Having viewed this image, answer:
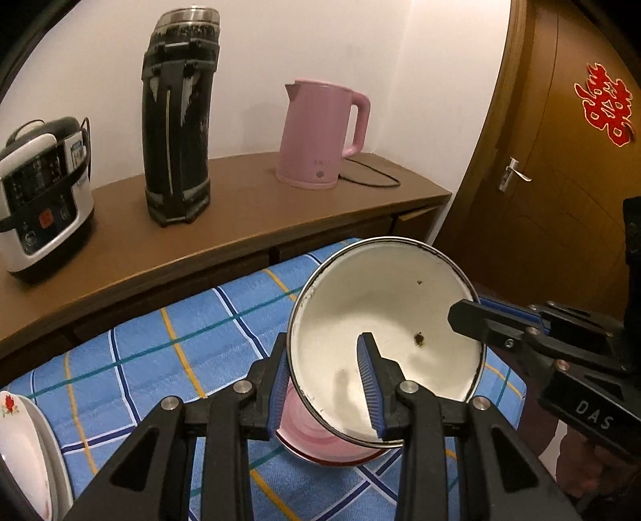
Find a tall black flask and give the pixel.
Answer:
(178, 112)

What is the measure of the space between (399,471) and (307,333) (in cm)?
18.8

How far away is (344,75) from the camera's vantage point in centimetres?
61.5

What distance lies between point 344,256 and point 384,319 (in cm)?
5.4

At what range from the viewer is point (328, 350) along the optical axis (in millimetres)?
132

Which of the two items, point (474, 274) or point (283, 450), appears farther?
point (474, 274)

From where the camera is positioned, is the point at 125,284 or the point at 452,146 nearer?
the point at 125,284

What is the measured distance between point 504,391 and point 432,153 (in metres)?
0.799

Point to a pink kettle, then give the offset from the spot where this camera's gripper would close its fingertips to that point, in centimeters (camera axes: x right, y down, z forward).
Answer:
(321, 136), offset (-0.1, -30.7, 29.7)

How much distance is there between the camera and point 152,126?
21.4cm

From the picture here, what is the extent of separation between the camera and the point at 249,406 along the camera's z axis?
7.1cm

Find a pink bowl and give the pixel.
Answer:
(313, 437)

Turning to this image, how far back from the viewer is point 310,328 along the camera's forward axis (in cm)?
12.7

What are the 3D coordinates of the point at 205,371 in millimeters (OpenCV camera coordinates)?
(-119, 97, 218)

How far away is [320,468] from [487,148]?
35.11 inches

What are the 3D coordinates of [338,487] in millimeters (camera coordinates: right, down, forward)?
(15, 189, 161)

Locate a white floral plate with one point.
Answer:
[20, 441]

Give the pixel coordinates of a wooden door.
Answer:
(561, 160)

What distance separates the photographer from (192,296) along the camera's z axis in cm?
28.8

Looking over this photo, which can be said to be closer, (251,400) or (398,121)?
(251,400)

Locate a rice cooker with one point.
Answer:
[40, 196]

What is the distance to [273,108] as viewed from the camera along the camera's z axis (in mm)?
574

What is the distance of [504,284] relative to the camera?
83.5 centimetres
